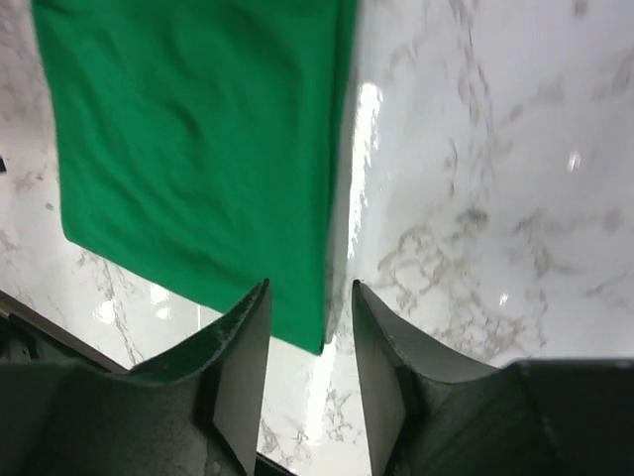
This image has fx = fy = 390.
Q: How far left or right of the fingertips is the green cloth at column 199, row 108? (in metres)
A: Roughly 0.060 metres to the left for the green cloth at column 199, row 108.
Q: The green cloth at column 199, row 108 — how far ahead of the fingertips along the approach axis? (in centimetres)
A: 10.8 centimetres or so.
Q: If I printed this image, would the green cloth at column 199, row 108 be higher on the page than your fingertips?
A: Yes.
